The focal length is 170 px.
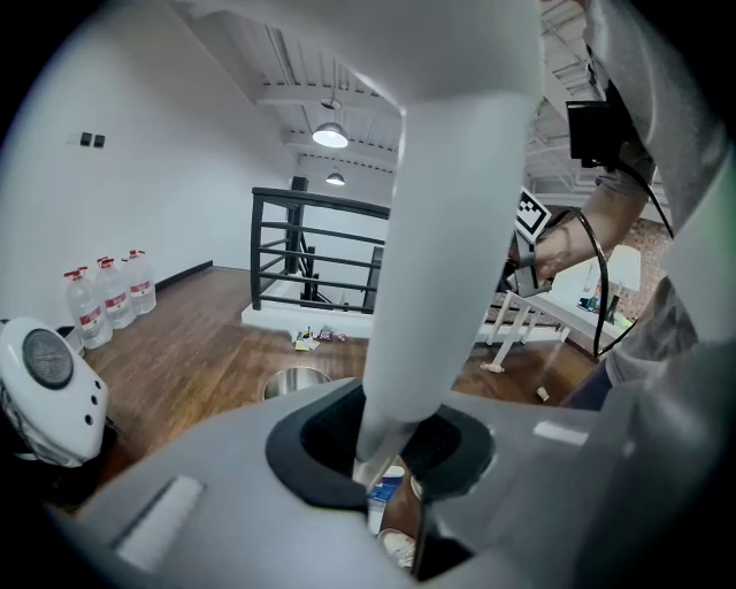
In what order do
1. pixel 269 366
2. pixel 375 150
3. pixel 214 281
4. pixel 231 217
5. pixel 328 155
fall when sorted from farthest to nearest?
1. pixel 328 155
2. pixel 375 150
3. pixel 231 217
4. pixel 214 281
5. pixel 269 366

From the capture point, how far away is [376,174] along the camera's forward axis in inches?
215.86

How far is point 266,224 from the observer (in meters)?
1.03

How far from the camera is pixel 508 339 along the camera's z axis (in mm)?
1196

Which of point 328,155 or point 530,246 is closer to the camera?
point 530,246

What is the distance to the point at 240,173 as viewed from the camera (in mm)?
2201

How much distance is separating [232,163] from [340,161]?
421.2cm

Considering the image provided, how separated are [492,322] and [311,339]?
1.97 m

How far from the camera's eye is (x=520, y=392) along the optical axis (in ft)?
3.29

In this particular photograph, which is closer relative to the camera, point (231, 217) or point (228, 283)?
point (228, 283)

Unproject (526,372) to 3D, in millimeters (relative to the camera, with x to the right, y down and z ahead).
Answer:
(1454, 756, 1257)

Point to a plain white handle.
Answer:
(450, 229)

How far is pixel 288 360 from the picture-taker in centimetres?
97.4

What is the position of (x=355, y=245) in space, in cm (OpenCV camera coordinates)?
(-62.0, -172.2, 620.1)

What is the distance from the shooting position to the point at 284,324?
1.23 metres

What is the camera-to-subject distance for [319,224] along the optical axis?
5668mm

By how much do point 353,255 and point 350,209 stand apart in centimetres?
530.3

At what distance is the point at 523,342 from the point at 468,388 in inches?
60.59
